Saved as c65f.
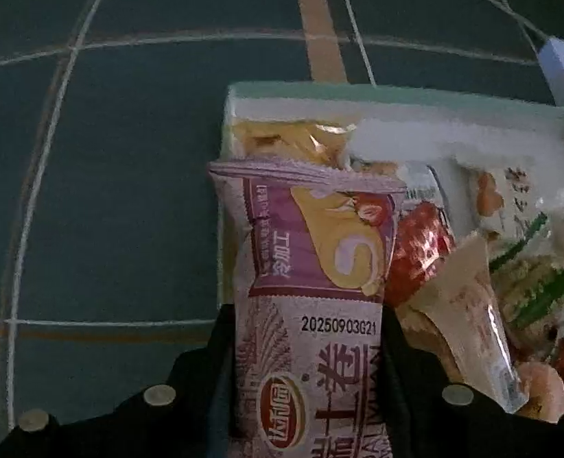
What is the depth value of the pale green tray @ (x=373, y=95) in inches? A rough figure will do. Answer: 10 inches
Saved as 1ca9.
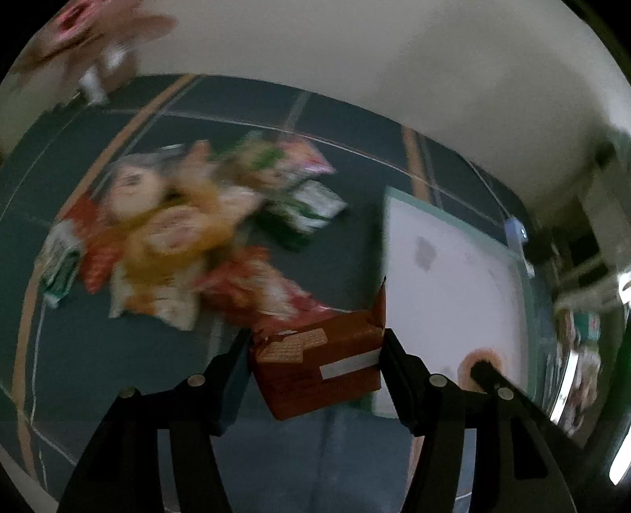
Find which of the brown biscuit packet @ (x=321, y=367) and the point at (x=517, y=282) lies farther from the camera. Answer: The point at (x=517, y=282)
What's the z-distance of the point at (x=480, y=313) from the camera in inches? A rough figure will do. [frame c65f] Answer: 6 inches
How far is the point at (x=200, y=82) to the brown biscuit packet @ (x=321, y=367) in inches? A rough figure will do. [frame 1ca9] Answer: 19 inches
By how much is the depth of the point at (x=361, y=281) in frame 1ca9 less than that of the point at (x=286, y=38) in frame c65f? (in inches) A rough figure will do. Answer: 3 inches
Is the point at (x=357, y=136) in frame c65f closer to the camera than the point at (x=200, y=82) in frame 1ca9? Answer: Yep
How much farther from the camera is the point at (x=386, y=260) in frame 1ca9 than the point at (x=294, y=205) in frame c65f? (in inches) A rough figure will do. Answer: 5 inches
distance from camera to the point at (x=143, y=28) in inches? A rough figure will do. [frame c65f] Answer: 12 inches
